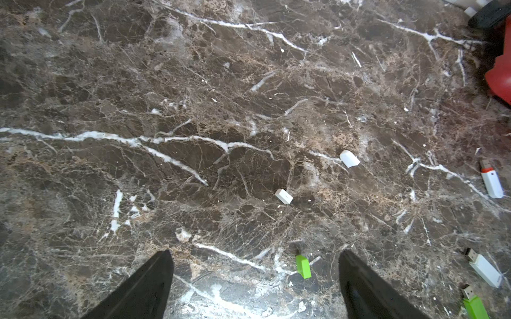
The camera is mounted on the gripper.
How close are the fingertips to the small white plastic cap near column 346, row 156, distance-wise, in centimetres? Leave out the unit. 18
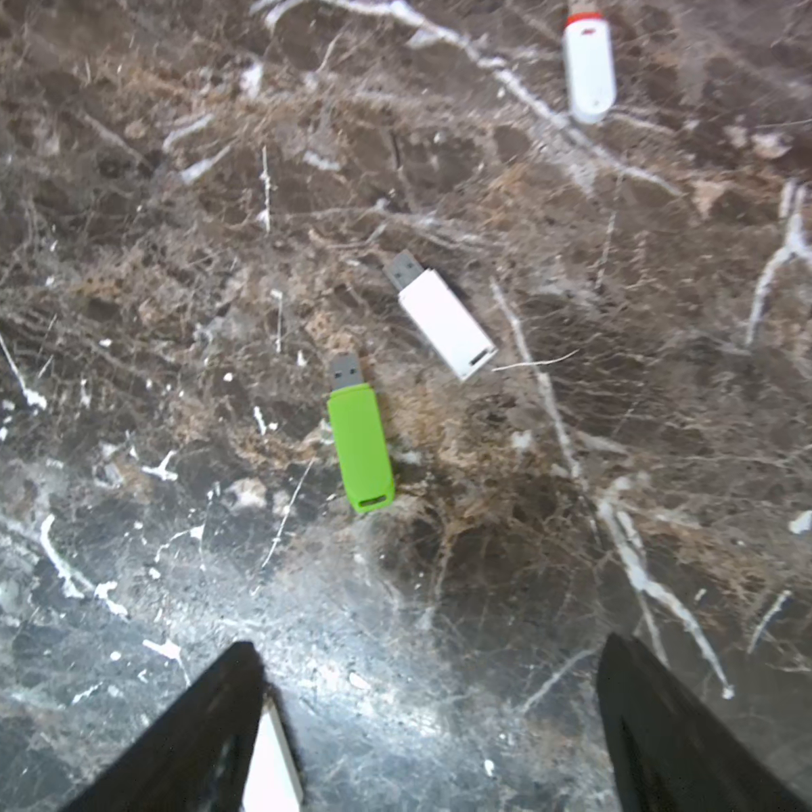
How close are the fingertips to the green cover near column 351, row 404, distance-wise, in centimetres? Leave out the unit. 10
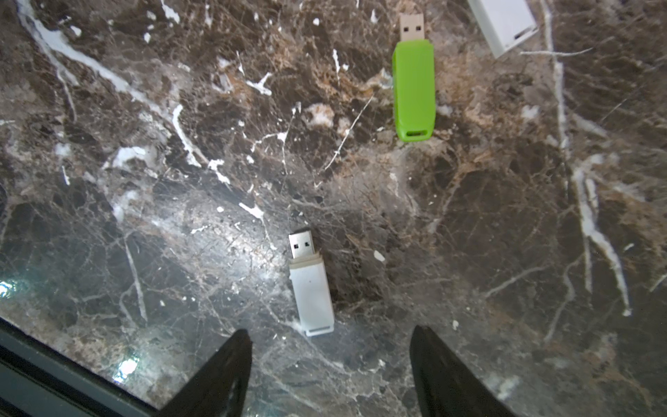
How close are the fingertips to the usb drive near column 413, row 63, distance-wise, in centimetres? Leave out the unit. 12
